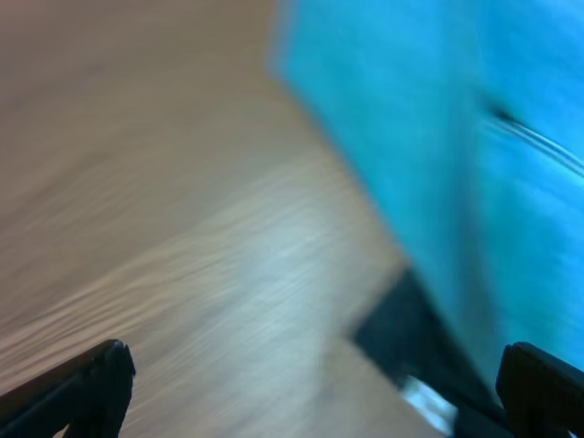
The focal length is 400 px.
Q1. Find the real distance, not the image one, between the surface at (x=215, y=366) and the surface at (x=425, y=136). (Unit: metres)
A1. about 0.268 metres

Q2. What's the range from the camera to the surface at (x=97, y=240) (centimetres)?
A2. about 36.9 centimetres

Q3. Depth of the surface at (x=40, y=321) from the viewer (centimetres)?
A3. about 35.8 centimetres

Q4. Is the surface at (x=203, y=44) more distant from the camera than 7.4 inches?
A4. yes

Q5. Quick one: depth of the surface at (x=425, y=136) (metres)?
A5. about 0.348 metres

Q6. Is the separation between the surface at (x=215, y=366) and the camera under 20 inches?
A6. yes

